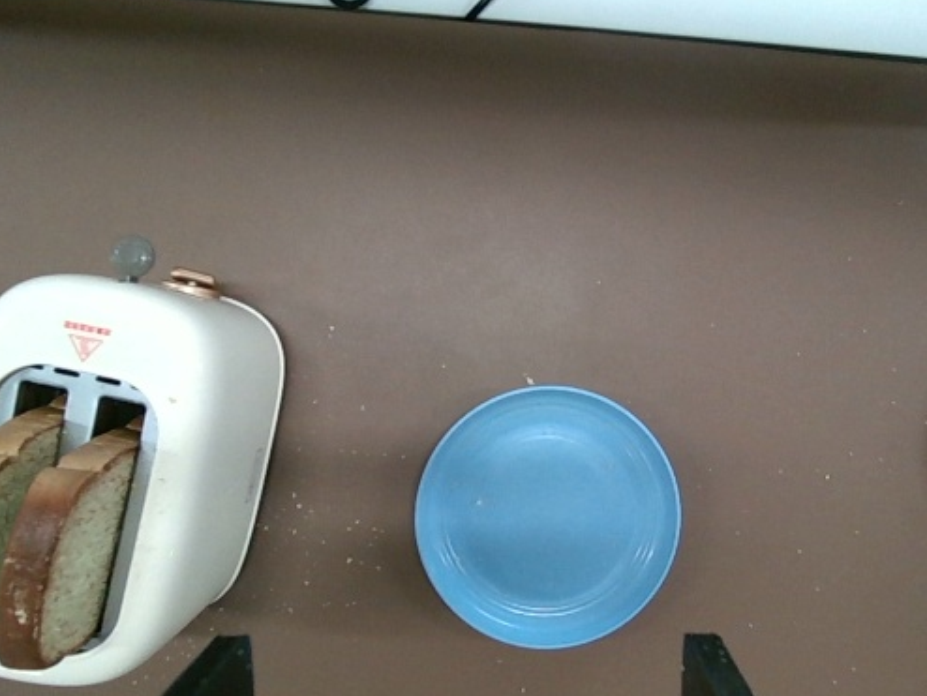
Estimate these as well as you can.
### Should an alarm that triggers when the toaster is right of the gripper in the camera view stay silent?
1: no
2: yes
2: yes

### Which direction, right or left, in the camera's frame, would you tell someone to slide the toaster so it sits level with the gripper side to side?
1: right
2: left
1: right

